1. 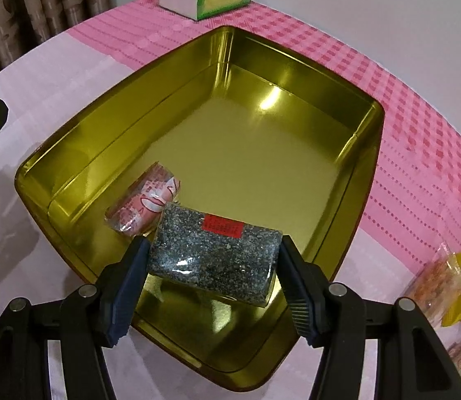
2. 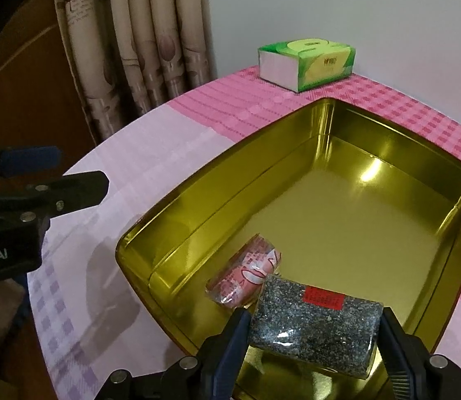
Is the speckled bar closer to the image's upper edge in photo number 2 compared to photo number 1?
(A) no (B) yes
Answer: (A) no
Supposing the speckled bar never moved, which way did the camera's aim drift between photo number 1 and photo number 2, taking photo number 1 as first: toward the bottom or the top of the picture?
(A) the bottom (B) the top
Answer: (B) the top
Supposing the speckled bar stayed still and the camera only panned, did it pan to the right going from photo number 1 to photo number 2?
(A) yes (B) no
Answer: (B) no
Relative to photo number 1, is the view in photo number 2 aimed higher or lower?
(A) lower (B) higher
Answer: (B) higher
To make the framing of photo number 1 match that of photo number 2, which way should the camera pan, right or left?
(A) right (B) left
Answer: (B) left
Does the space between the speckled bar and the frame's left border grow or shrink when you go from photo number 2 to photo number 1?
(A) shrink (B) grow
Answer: (A) shrink
